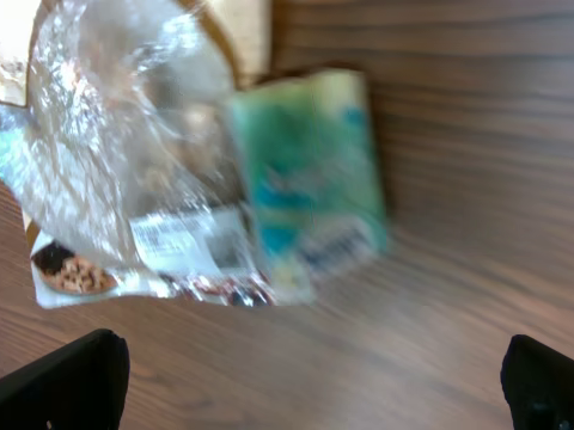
The spot at pixel (431, 131) is at a depth of 155 millimetres.
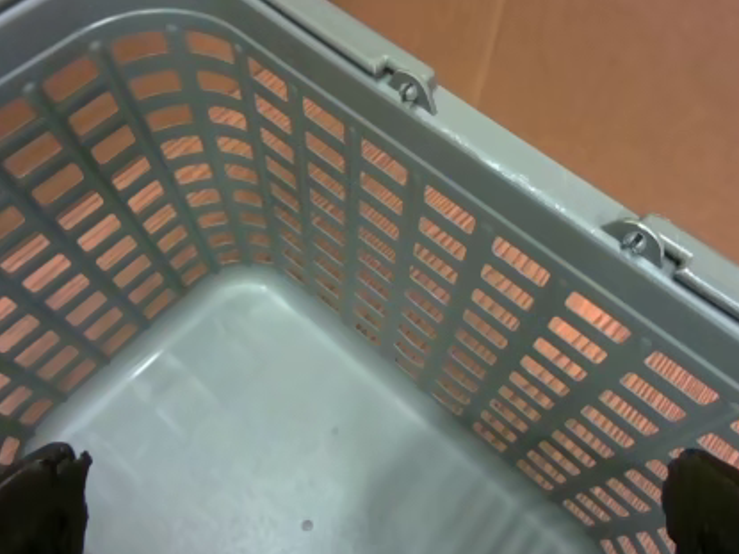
The spot at pixel (524, 179) is at a depth of 209 millimetres.
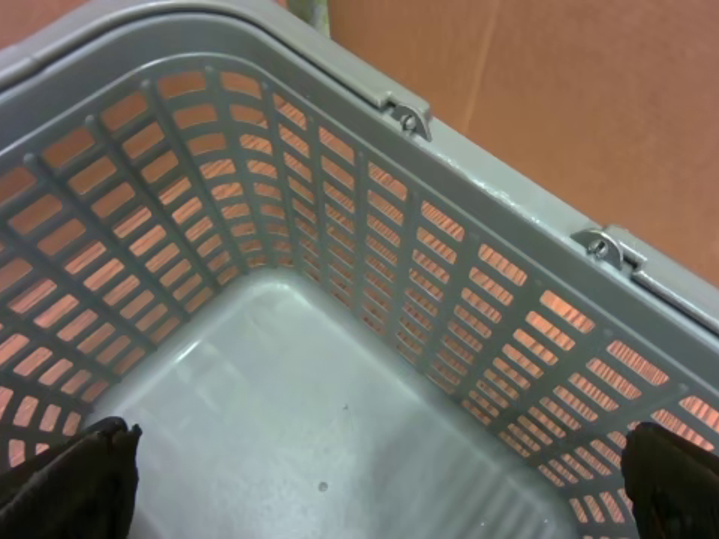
The spot at pixel (460, 394) is at a depth of 389 millimetres.
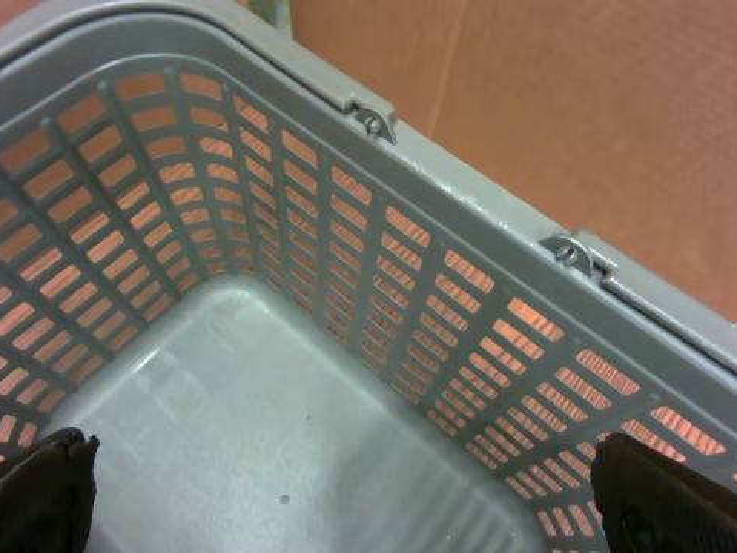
The spot at pixel (280, 470) is at a depth of 399 millimetres.
